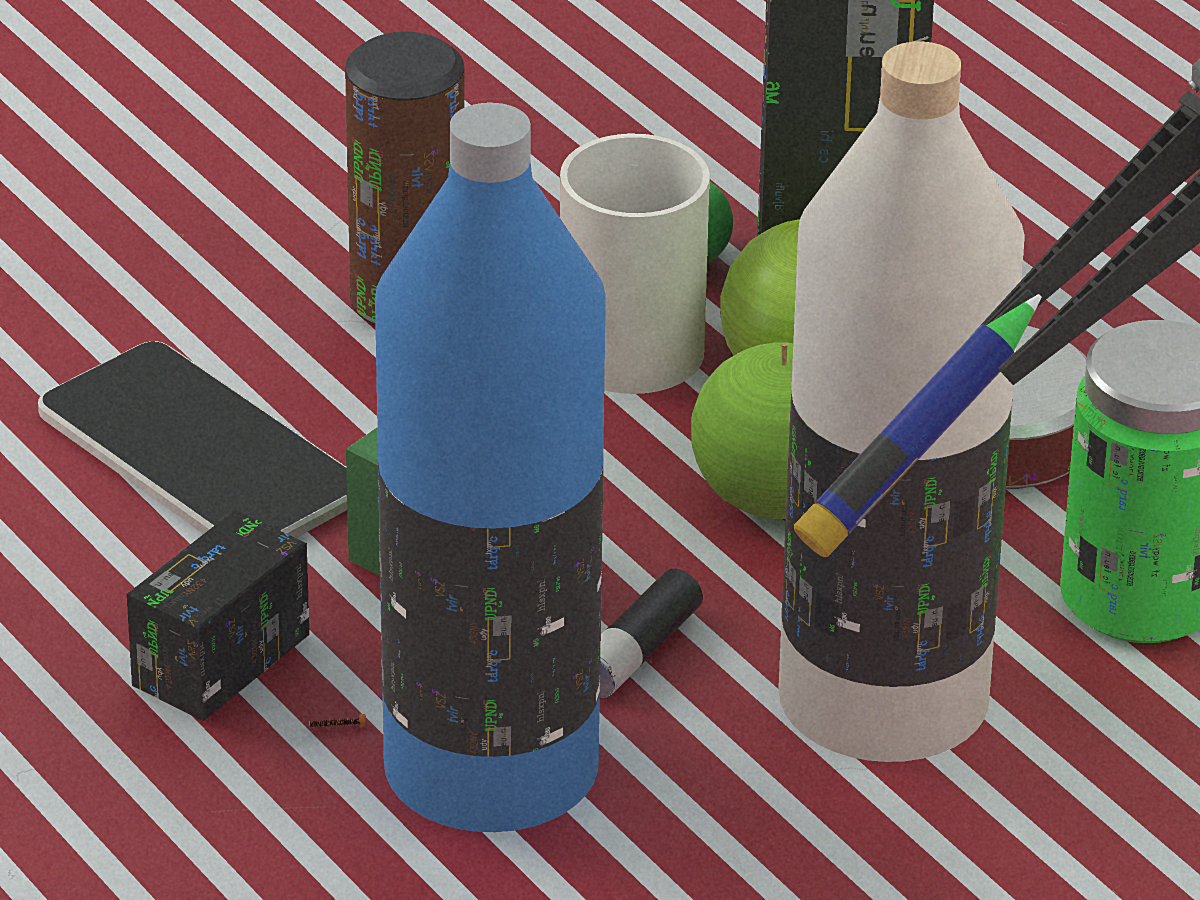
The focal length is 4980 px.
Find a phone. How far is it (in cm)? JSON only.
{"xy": [196, 442], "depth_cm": 219.4}
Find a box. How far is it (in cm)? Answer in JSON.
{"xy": [218, 614], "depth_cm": 203.3}
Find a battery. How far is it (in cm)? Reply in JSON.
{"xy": [646, 626], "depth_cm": 207.8}
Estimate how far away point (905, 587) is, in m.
1.985
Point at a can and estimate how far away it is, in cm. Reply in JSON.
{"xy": [395, 146], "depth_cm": 221.0}
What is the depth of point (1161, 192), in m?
1.829
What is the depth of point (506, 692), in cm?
195.9
